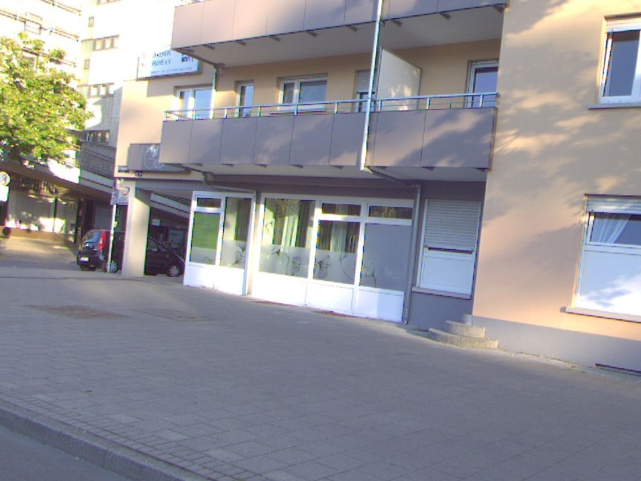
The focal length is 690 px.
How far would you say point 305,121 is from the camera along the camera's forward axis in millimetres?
14933

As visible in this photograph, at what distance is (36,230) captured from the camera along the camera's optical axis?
51.7m

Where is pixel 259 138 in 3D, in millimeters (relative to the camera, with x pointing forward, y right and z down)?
(15872, -1279, -2149)

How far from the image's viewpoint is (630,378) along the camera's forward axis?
9524mm

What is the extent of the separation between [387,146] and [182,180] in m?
8.60

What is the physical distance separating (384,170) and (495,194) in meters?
2.73

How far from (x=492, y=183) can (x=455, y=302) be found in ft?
9.65

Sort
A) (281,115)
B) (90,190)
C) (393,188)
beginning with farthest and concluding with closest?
(90,190) → (281,115) → (393,188)

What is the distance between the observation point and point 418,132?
12.8m

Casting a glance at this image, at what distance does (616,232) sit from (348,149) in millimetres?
5637

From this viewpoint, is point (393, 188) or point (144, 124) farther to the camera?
point (144, 124)

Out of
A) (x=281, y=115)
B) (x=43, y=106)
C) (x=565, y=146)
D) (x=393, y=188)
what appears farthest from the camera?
(x=43, y=106)

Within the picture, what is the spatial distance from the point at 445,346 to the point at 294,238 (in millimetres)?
7435

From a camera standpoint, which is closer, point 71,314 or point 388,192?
point 71,314

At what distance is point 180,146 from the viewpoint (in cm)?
1778

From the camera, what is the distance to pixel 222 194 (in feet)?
63.6

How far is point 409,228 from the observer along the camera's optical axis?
14998 mm

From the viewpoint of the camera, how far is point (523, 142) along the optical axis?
1149 cm

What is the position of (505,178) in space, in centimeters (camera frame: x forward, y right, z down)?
(1166, 319, -105)

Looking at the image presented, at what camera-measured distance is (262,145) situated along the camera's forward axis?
15.7 metres

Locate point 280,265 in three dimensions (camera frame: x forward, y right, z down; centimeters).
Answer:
(1765, -92, 62)

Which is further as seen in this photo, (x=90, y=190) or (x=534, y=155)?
(x=90, y=190)

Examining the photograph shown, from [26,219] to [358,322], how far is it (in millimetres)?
42806
